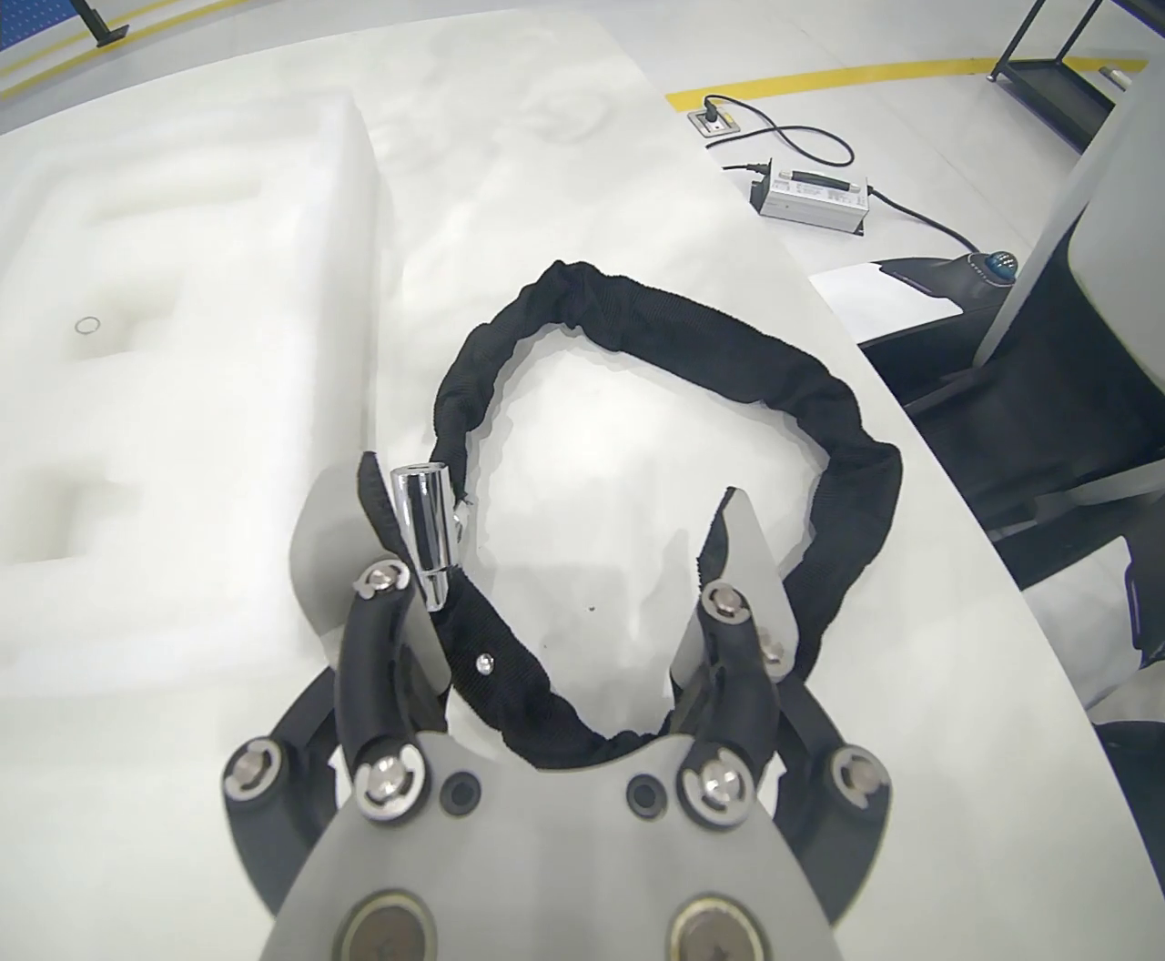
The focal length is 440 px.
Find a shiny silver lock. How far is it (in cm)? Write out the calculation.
Position in the image: (426, 531)
Edges: (417, 464), (444, 603)
Span in pixels = √((444 − 417)² + (603 − 464)²) = 142 px
True span ≈ 4.7 cm
Depth = focal length × true span ÷ span in pixels = 440 × 4.7 ÷ 142 = 14.6 cm
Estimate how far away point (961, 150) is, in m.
1.222
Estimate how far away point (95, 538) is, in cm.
14.1
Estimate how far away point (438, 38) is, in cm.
34.2
